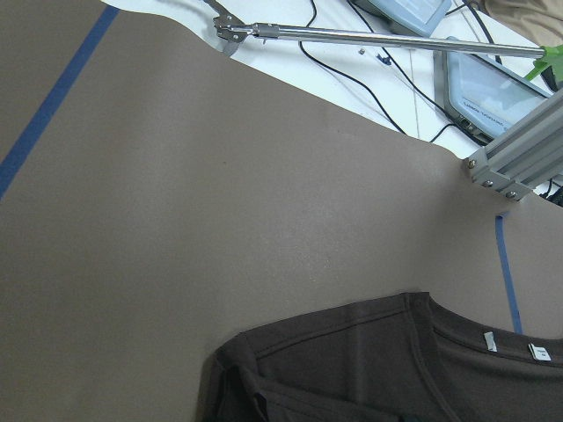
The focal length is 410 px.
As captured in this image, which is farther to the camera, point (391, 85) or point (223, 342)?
point (391, 85)

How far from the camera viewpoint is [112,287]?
0.23m

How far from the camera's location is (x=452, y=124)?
671mm

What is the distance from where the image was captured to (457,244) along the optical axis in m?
0.37

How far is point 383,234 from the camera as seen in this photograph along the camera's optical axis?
1.116ft

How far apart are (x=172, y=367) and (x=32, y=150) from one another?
157mm

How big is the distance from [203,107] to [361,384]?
234mm

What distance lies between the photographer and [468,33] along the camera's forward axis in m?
0.89

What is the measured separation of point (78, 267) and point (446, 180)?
1.102 feet

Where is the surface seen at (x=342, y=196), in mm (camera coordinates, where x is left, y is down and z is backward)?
(-51, -14, -341)

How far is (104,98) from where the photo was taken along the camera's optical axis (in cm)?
29.1

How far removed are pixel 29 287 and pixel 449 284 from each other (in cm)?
30.3

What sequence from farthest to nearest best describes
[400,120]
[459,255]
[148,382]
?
[400,120] > [459,255] > [148,382]

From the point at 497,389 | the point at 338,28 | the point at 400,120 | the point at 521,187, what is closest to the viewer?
the point at 497,389

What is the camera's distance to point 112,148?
275 mm

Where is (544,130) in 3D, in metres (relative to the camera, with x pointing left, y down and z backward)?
(-0.230, -0.073, -0.356)

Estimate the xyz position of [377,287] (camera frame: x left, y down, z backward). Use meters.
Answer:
(-0.073, 0.057, -0.310)

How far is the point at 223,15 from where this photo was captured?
1.782 feet

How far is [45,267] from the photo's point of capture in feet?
0.73

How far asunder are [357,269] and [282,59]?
373mm

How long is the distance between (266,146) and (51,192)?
0.16m

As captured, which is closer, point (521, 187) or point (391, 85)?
point (521, 187)

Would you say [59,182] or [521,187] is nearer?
[59,182]
